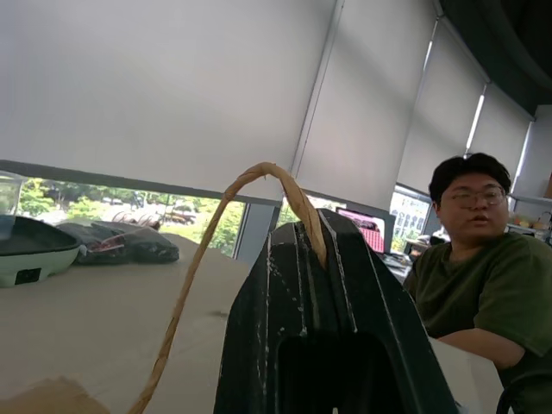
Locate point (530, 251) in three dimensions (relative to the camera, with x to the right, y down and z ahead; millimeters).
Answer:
(606, 109, 813)

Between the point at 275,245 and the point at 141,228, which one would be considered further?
the point at 141,228

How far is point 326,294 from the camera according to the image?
0.207 feet

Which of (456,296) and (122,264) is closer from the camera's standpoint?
(122,264)

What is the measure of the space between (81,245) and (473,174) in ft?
2.997

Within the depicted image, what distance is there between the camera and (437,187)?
37.33 inches

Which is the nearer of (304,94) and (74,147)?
(74,147)

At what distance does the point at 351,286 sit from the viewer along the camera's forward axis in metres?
0.063

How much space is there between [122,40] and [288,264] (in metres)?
0.938

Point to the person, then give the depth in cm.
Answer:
[470,258], 88.1 cm

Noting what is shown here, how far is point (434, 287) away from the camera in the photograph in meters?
0.918

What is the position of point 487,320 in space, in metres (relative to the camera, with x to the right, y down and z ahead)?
(0.475, 0.259, 0.766)

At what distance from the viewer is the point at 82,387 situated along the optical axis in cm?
28.8

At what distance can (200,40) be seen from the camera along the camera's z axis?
39.51 inches

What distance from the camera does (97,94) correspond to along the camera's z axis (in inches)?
31.60

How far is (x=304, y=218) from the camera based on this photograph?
8.0 centimetres

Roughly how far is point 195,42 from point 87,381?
0.944 meters

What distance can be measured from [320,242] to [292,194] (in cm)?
1.6
